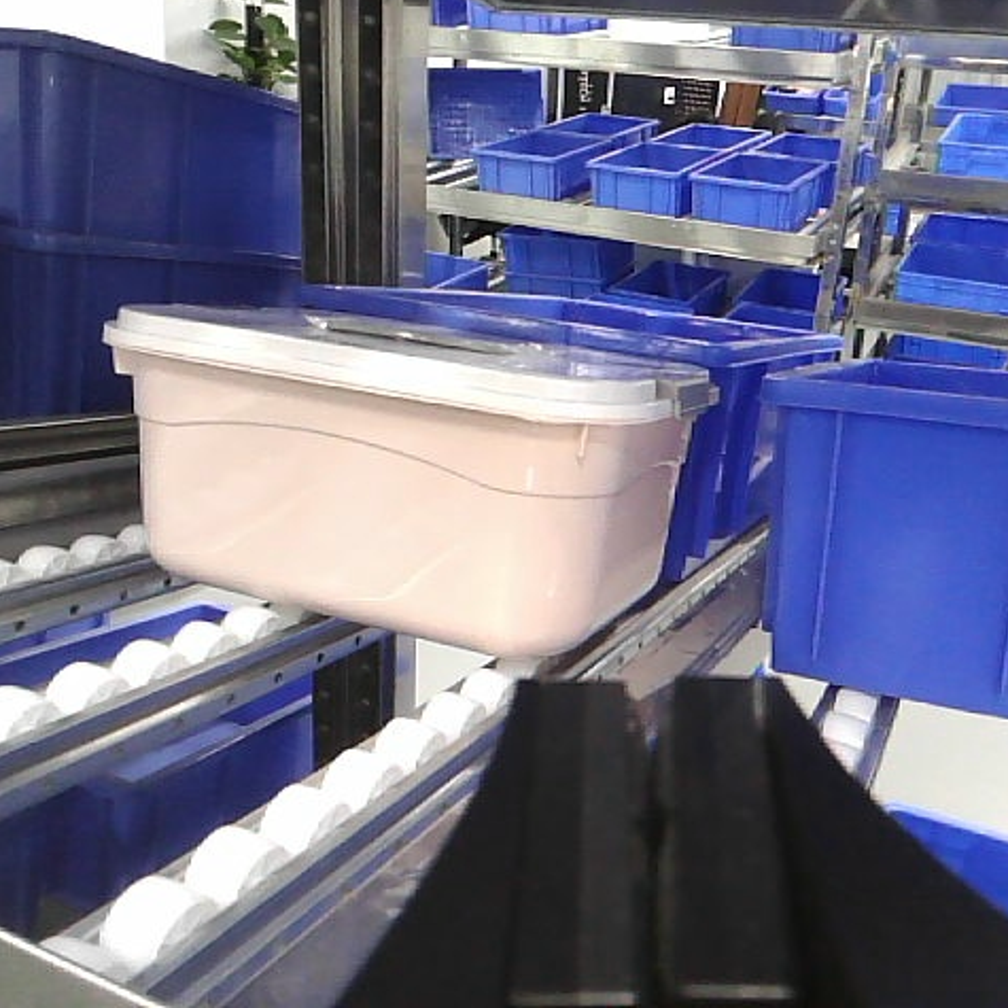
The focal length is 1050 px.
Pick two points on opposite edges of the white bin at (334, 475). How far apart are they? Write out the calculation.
Actual size ~ 30.0 cm
Edge pixels: (141, 453), (670, 514)
Apparent size = sqrt((670 - 141)**2 + (514 - 453)**2) = 533 px
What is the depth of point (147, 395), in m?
0.572
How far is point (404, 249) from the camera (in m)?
0.925
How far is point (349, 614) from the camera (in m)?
0.564
